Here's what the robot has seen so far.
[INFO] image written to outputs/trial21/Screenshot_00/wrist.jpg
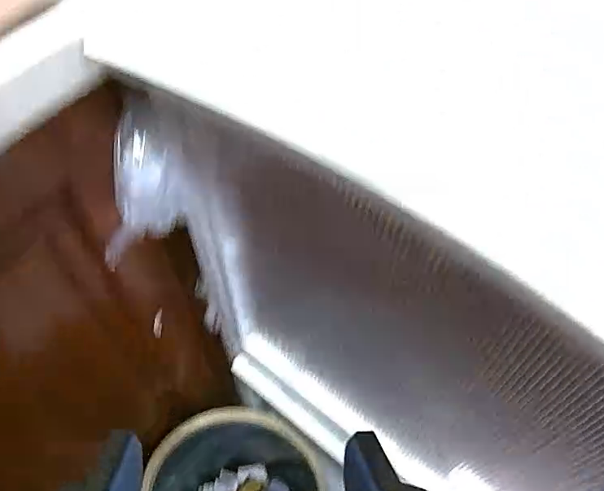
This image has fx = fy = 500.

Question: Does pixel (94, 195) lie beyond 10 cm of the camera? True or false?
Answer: True

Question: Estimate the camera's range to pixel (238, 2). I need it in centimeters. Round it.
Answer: About 23 cm

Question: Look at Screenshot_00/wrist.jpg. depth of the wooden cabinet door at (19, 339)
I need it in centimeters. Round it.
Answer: About 32 cm

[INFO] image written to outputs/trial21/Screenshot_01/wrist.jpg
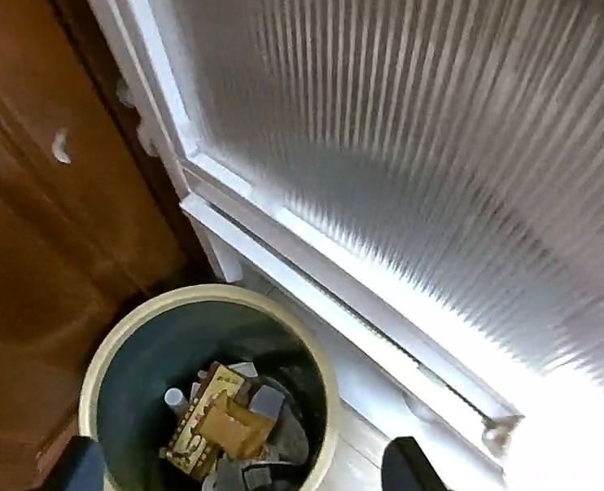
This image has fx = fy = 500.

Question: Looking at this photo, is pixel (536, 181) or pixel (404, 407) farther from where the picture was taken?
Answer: Pixel (404, 407)

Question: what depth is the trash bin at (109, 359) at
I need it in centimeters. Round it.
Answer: About 43 cm

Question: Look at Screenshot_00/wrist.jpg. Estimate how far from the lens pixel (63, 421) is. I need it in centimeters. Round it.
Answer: About 42 cm

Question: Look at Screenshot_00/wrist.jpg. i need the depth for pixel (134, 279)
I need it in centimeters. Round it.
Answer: About 40 cm

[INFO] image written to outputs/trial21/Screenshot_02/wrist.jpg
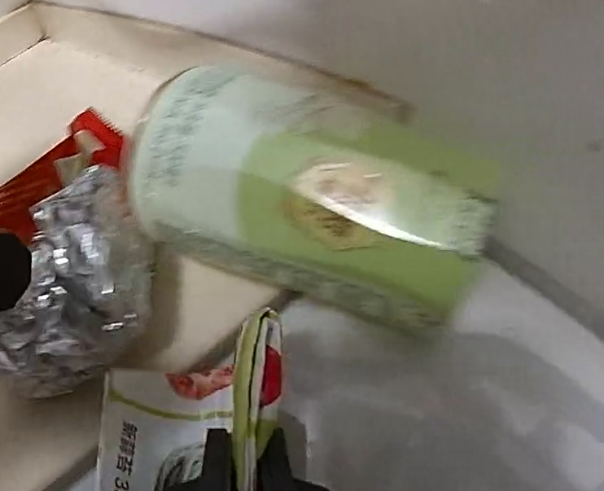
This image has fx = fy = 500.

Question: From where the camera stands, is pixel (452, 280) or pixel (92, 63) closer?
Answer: Pixel (452, 280)

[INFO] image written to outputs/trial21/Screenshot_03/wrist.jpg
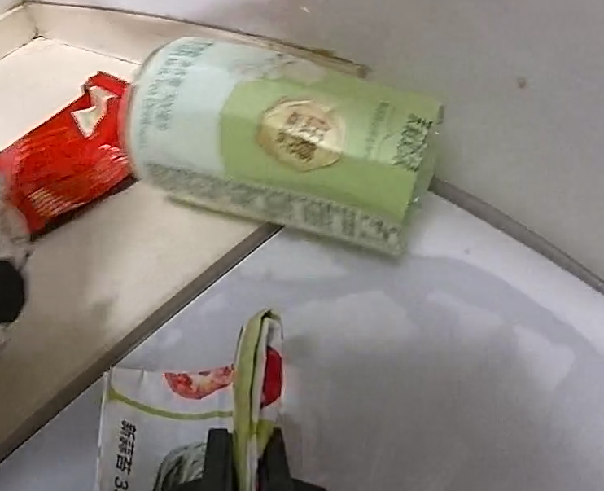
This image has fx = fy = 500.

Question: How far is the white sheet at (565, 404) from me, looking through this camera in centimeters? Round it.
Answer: About 14 cm

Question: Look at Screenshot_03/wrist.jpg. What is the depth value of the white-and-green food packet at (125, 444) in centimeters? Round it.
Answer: About 11 cm

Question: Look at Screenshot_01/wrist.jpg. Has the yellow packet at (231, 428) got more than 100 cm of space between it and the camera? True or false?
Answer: False

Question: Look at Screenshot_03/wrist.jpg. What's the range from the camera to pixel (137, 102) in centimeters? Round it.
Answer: About 16 cm

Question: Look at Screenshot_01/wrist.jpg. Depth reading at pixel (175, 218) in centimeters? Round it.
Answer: About 44 cm

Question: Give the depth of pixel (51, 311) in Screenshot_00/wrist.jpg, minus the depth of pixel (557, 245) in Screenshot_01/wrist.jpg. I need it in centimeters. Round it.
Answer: 20 cm

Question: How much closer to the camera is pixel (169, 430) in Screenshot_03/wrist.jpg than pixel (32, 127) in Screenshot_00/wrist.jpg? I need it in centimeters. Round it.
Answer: 12 cm

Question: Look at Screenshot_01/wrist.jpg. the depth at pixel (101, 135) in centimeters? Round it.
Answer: About 31 cm

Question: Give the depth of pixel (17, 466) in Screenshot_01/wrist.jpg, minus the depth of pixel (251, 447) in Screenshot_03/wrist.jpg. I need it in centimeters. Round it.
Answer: 34 cm

